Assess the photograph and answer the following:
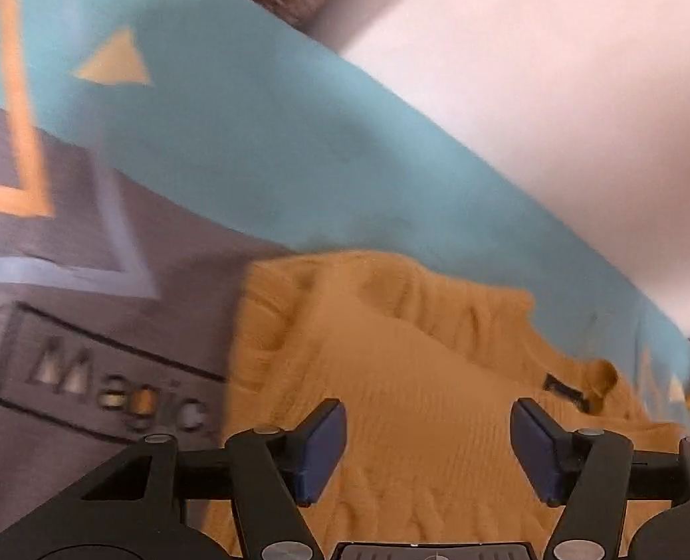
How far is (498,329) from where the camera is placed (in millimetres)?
309

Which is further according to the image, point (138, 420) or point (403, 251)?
point (403, 251)

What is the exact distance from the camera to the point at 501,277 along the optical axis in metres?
0.330

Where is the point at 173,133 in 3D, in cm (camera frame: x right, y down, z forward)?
(-8.1, -6.6, 21.4)

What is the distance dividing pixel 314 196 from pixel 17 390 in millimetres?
171

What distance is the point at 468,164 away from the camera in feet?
1.078

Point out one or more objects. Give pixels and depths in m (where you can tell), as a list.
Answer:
- white wall (680,72): 0.227 m
- small mustard-yellow knit sweater (414,364)

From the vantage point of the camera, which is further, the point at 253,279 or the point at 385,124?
the point at 385,124

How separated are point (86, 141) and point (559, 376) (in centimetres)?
34.3

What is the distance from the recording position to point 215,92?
0.229 metres

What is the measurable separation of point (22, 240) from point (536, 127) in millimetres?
301

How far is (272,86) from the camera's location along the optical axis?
9.80 inches

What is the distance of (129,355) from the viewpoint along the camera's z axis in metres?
0.189

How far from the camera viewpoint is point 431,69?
27.6 cm

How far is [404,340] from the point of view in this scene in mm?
249

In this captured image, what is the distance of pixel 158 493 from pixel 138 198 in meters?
0.154

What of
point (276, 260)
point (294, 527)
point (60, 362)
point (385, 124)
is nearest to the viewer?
point (294, 527)

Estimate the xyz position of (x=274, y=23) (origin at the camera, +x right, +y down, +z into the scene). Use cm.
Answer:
(-4.5, -14.6, 25.7)
